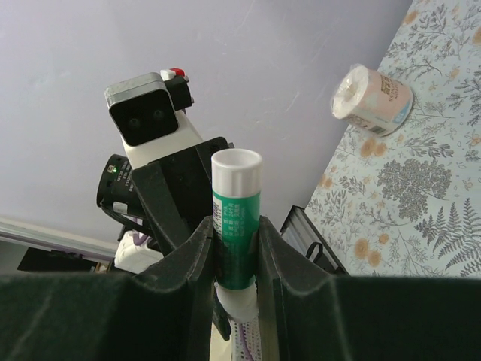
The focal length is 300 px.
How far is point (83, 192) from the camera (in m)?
0.77
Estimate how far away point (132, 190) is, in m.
0.28
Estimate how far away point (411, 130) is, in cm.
53.4
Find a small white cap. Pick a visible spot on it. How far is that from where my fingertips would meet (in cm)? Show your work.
Where the fingertips would meet: pixel (238, 221), depth: about 14.9 cm
Small white cap: pixel (236, 167), depth: about 10.7 cm
Forward = object depth - fingertip depth = 10.7 - 14.9 = -4.2 cm
Right of the fingertips: about 0.0 cm
Down from the fingertips: about -2.5 cm
Distance = sqrt(forward^2 + right^2 + down^2) = sqrt((-4.2)^2 + 0.0^2 + (-2.5)^2) = 4.9 cm
